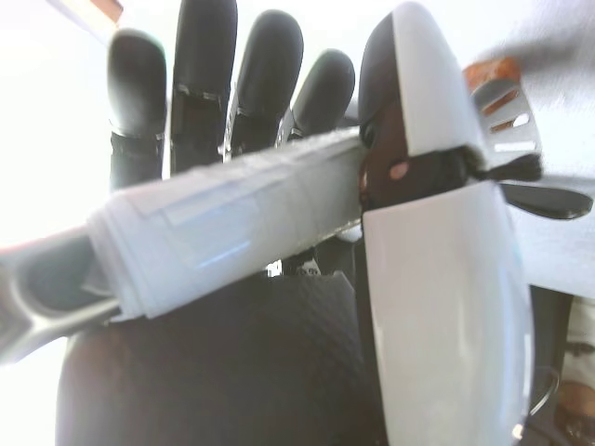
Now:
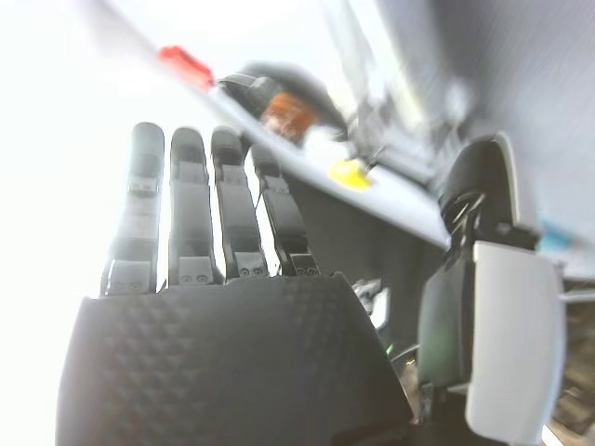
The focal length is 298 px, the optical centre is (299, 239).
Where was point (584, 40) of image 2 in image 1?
out of view
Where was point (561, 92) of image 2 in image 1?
out of view
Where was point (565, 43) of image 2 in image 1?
out of view
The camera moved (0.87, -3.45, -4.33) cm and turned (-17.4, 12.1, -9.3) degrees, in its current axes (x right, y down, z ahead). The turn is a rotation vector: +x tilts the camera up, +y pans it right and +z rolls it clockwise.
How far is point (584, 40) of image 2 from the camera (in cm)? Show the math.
Match in image 1: out of view, so can't triangulate
Depth by eye ≈ 9.7 cm
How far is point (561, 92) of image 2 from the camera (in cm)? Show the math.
Match in image 1: out of view, so can't triangulate
Depth by eye ≈ 12.5 cm
